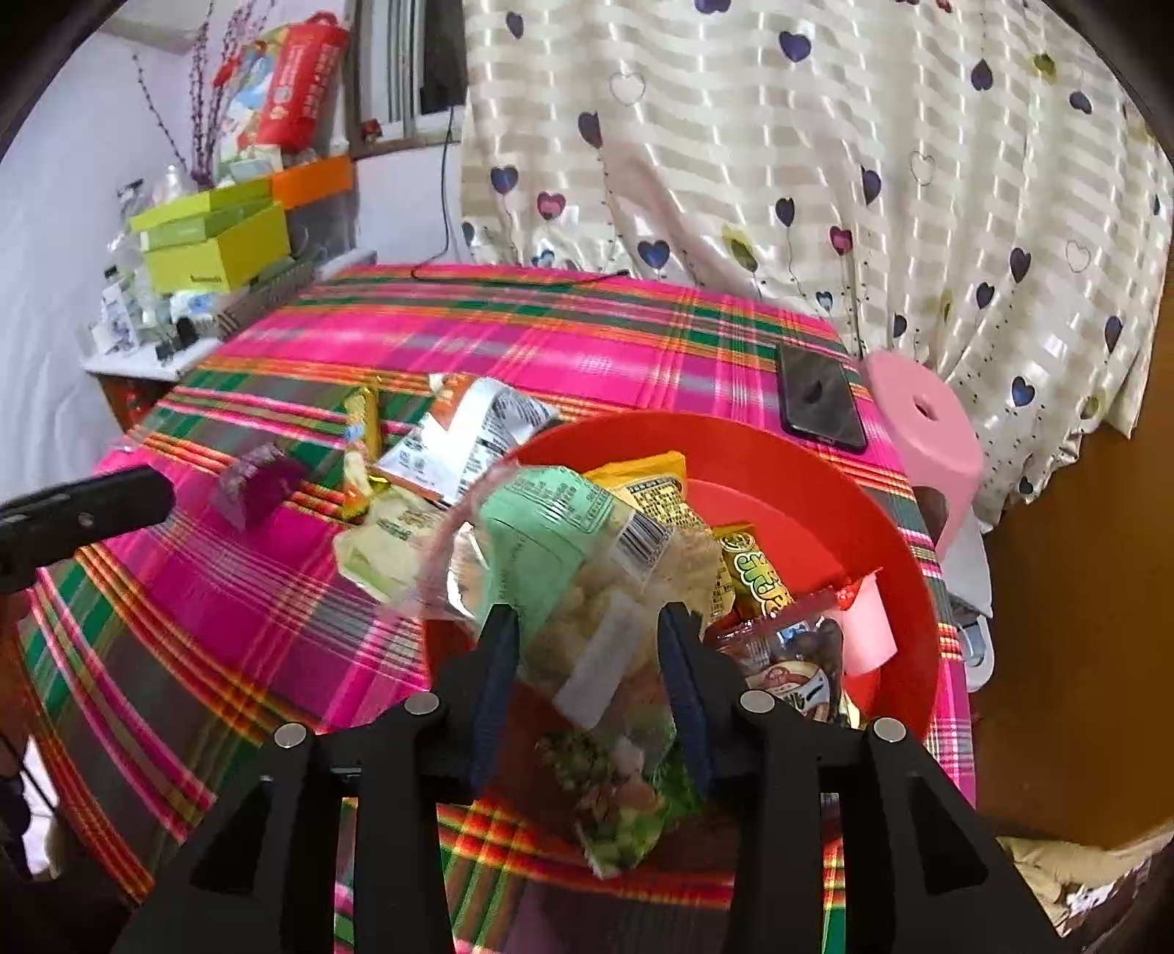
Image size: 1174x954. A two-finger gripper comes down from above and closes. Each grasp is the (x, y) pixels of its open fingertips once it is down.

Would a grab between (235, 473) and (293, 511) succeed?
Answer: Yes

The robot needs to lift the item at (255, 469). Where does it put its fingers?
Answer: [[201, 503], [273, 533]]

